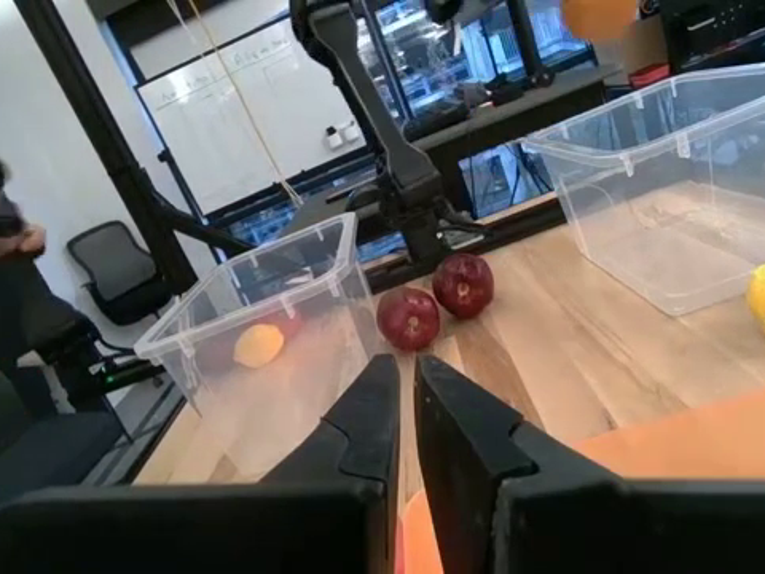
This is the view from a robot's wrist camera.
the orange-yellow fruit at [262, 342] side relative to gripper (left/right) = Left
the orange-yellow fruit at [262, 342] offset from the jaw tips along pointing direction = 27 cm
